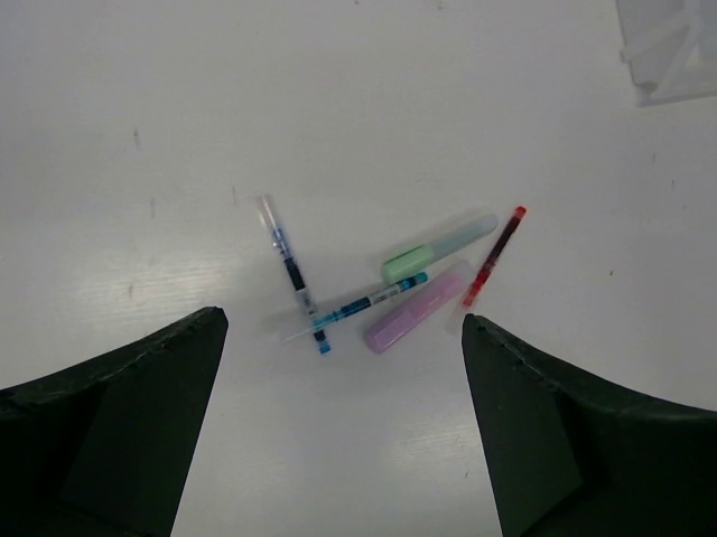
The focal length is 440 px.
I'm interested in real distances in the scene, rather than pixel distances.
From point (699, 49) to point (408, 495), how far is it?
52.1 centimetres

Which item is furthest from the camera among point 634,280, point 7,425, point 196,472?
point 634,280

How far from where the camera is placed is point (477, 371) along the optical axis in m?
0.130

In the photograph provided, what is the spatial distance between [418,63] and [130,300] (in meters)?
0.324

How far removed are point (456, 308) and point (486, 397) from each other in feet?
0.950

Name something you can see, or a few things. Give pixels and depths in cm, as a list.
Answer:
- purple highlighter [412, 321]: 38.7 cm
- green highlighter [435, 248]: 39.6 cm
- red pen [493, 256]: 41.2 cm

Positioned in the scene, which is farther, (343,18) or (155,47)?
(343,18)

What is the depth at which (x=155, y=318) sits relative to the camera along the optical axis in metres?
0.345

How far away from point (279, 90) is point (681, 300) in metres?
0.465

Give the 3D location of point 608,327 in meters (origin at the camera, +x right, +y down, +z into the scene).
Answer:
(0.256, 0.056, 0.446)

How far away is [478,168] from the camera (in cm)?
41.6

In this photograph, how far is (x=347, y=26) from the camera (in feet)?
1.279

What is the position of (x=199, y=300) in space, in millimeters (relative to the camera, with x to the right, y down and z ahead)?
(-128, 22, 353)

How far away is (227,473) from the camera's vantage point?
1.165 ft

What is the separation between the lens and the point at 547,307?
0.429m

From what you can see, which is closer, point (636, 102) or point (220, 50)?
point (220, 50)

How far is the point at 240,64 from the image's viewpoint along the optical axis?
366 mm

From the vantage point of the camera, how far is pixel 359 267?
38.5cm
